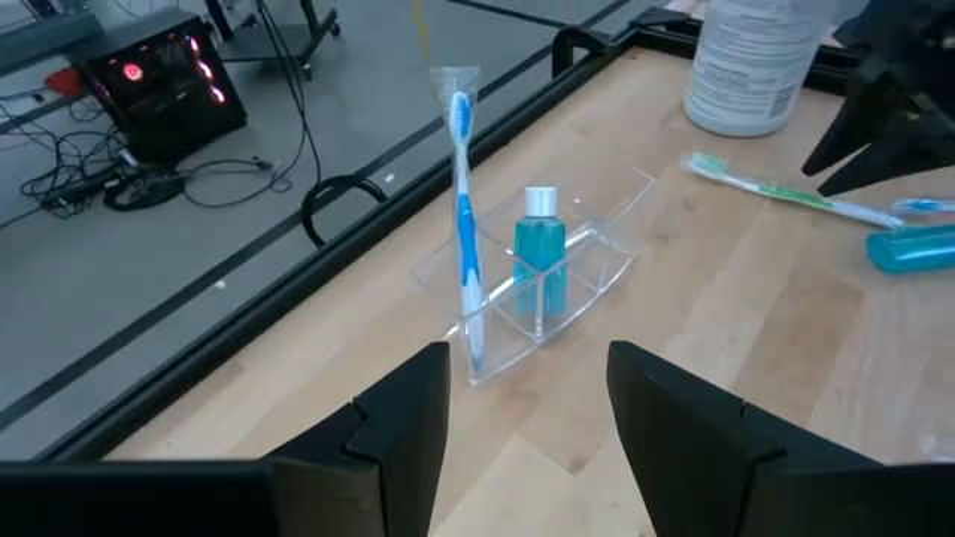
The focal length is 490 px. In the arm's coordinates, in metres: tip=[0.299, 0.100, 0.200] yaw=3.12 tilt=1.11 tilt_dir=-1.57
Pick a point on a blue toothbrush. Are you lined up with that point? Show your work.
Blue toothbrush: pixel (466, 223)
Going straight down, the gripper lands: below the image
Gap right in the image ≈ -0.026 m
Gap up in the image ≈ 0.174 m
Image right, in the arm's axes = (cos(yaw), sin(yaw)) = (cos(3.12), sin(3.12)) = (-1.000, 0.022)
Image up, in the arm's axes = (-sin(yaw), cos(yaw)) = (-0.022, -1.000)
Move = gap right · image right + gap up · image up = -0.026 · (-1.000, 0.022) + 0.174 · (-0.022, -1.000) = (0.022, -0.175) m
Target = tip + move = (0.299, 0.100) + (0.022, -0.175) = (0.321, -0.075) m
Distance to move = √(0.022² + (-0.175)²) = 0.176 m
Lined up (within 0.02 m)? 0.176 ≥ 0.02, so no
